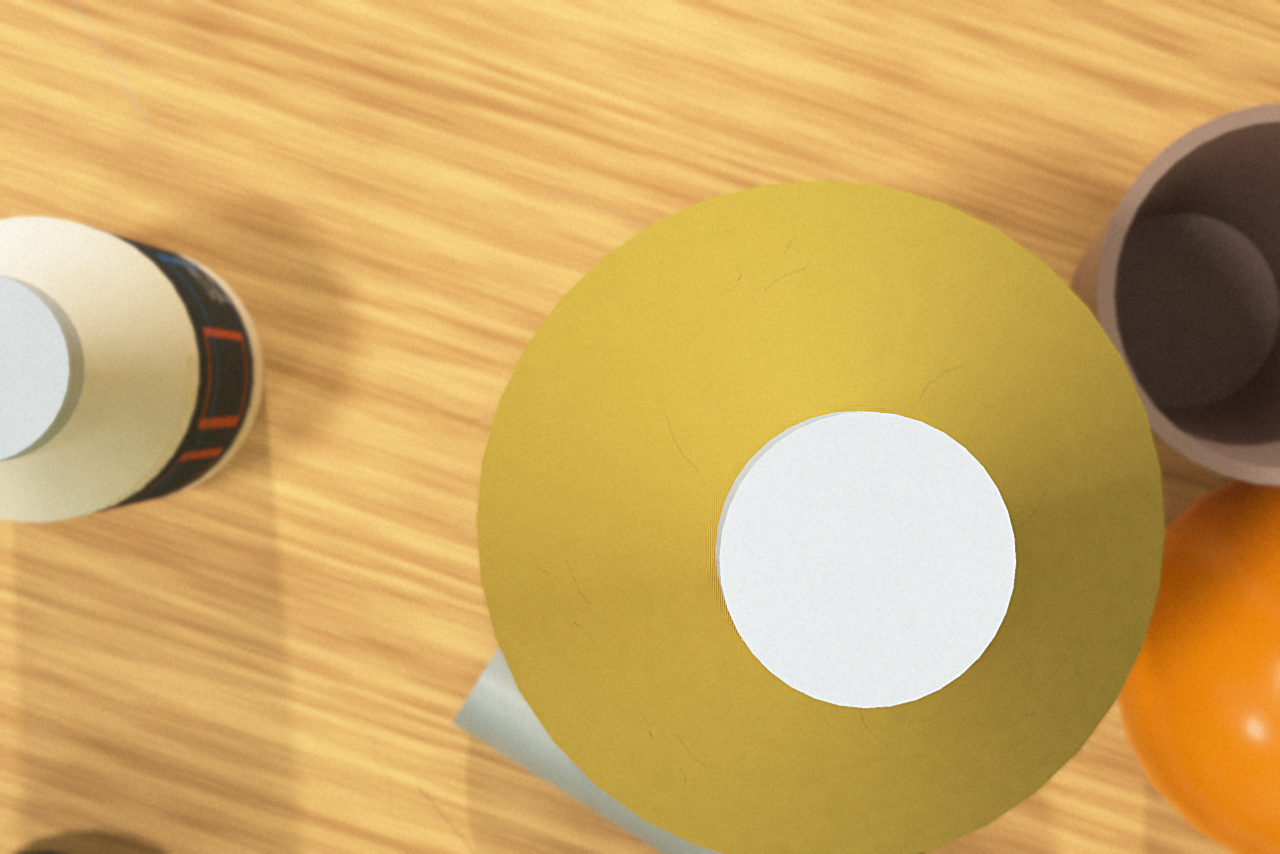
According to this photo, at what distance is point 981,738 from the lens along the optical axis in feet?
1.154

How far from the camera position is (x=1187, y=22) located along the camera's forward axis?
609mm

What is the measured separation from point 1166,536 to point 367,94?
7.30 inches

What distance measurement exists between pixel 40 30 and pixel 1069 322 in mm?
306

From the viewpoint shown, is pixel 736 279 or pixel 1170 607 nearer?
pixel 736 279

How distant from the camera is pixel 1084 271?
0.558 metres

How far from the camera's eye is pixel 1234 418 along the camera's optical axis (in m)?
0.579

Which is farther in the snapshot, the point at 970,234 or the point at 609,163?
the point at 609,163

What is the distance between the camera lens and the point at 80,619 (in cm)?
61.1

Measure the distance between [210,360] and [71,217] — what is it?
9.0 centimetres

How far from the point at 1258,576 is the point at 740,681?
236 millimetres

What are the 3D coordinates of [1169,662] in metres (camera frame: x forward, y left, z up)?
(0.553, -0.099, -0.044)

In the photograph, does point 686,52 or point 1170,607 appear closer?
point 1170,607

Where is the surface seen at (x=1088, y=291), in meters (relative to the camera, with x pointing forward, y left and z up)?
(0.533, -0.081, 0.024)

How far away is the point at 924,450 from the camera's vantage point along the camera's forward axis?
0.299 meters

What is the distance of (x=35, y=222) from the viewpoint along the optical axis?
0.503 meters

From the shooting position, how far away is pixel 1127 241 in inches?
23.84
